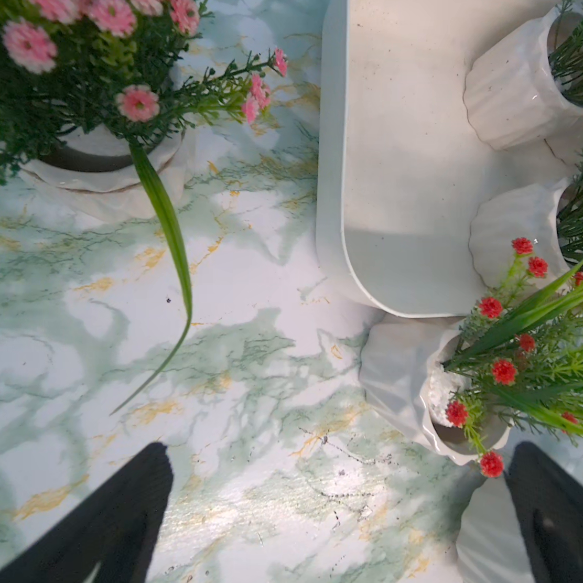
the cream-white storage box at [401, 130] distance along gripper axis (mm)	262
wrist-cam fingertip alignment to the cream-white storage box at [401, 130] (mm; count left and down as positive)	(-61, -46)
the red-flowered pot at [405, 386] separation from fingertips (mm)	139
